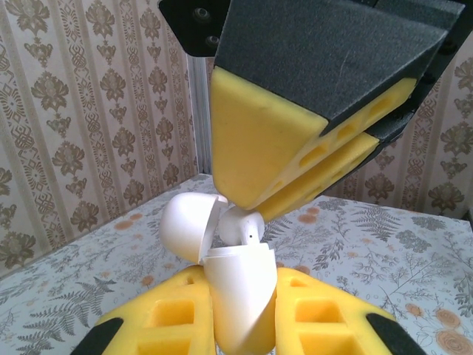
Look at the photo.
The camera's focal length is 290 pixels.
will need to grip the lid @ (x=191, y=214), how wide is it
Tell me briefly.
To grasp the lid @ (x=191, y=214), the gripper must open about 1.8 cm.
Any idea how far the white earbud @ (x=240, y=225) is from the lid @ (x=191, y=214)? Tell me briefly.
Going straight from the white earbud @ (x=240, y=225) to the lid @ (x=191, y=214) covers 1.6 cm.
